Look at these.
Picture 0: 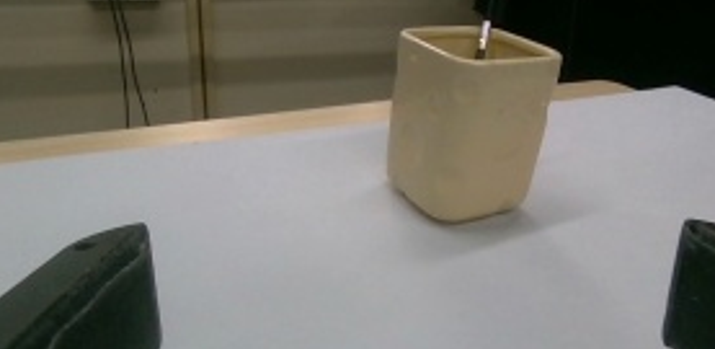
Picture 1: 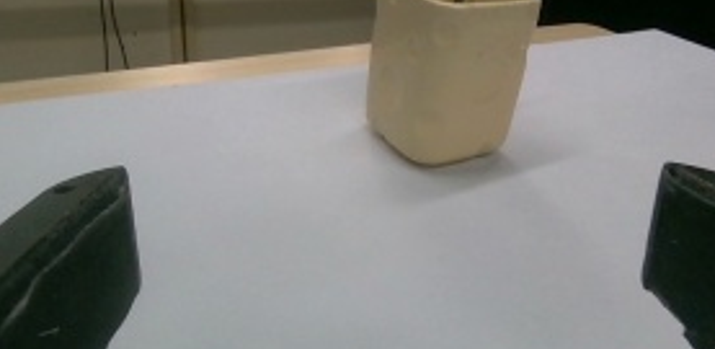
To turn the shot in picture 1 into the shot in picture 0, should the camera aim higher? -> yes
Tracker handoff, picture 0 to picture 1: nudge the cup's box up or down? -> up
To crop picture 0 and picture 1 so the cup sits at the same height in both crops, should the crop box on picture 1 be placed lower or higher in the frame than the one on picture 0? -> higher
